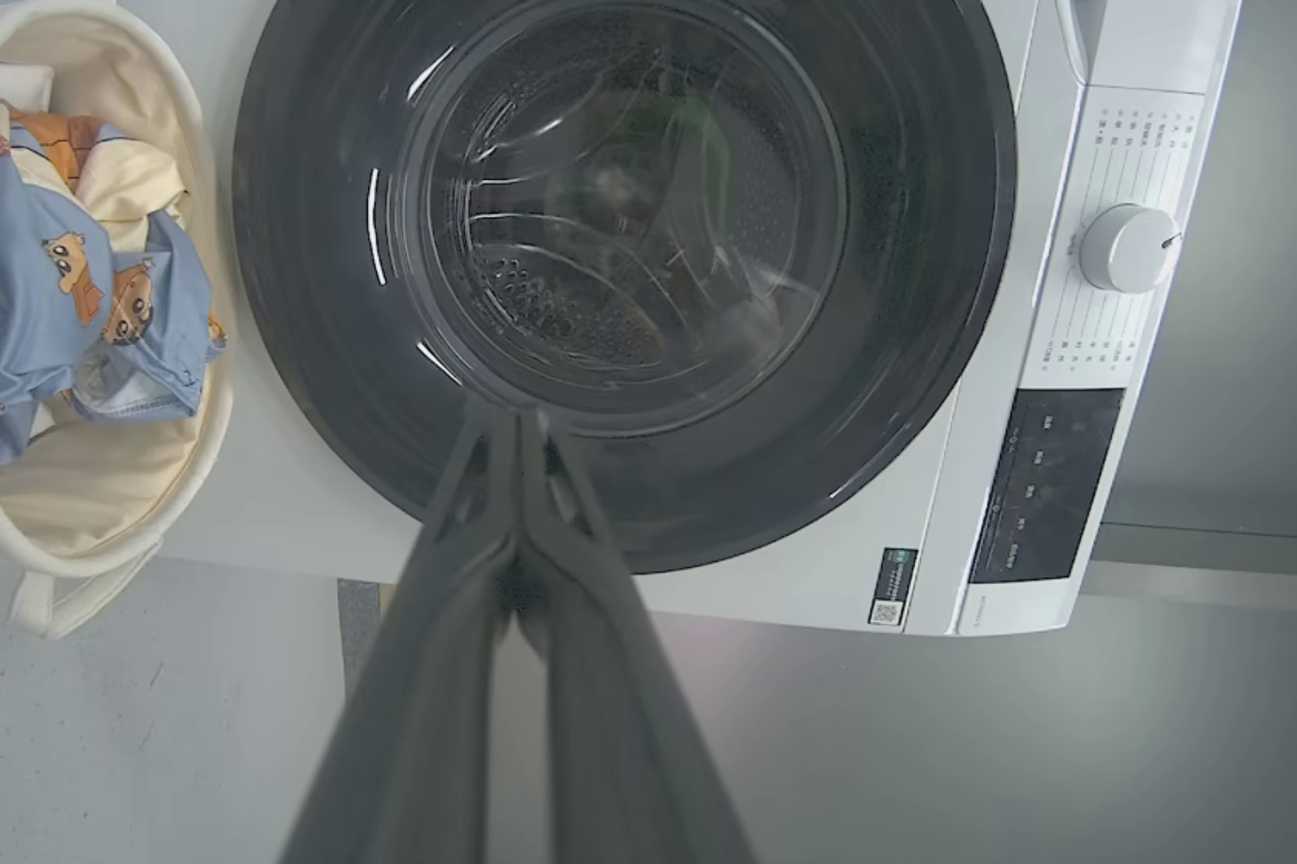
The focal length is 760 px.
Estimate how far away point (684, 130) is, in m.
0.500
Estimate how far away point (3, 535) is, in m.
0.343
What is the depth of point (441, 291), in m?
0.551
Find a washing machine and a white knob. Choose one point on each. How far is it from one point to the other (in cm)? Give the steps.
Washing machine: pixel (707, 94), depth ≈ 49.2 cm
White knob: pixel (1126, 251), depth ≈ 45.4 cm
Difference in the image plane ≈ 27.2 cm
Depth difference = 49.2 − 45.4 = 3.8 cm
Total distance = √(difference in the image plane² + depth difference²) = √(27.2² + 3.8²) = 27.5 cm
